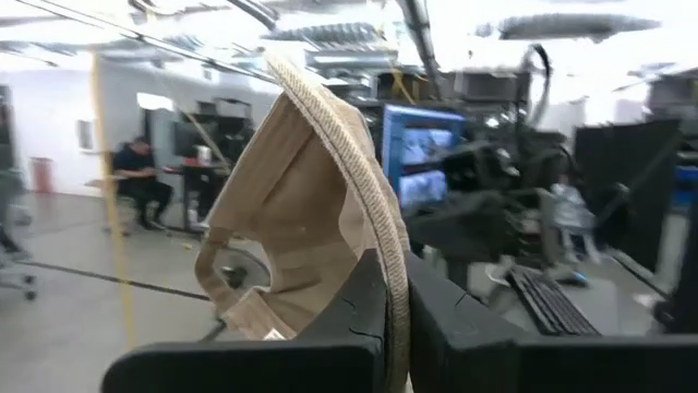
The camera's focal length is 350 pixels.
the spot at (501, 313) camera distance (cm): 105
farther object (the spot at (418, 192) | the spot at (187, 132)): spot at (187, 132)
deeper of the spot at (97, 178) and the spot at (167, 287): spot at (97, 178)
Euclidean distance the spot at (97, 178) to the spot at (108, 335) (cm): 403
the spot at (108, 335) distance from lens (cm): 240
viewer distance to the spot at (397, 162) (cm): 118
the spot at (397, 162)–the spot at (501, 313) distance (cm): 57
